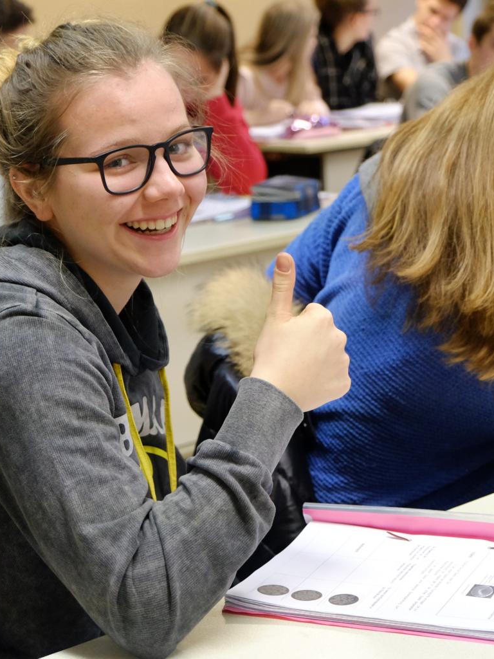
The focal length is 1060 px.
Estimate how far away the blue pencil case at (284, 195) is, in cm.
324.8
